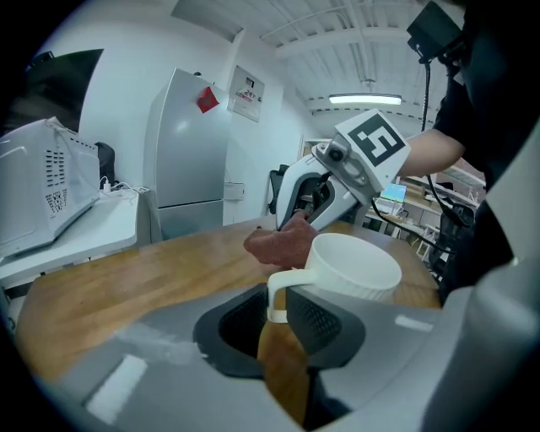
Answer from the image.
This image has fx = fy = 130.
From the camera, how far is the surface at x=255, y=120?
Approximately 1.33 metres.
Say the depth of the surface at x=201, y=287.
Depth: 0.16 metres.
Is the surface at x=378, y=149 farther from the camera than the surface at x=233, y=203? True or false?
false
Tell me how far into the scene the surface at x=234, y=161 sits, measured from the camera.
Roughly 1.31 metres.
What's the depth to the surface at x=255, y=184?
The camera is 1.66 metres from the surface at x=255, y=184.
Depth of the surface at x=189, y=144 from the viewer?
0.66 metres or so.
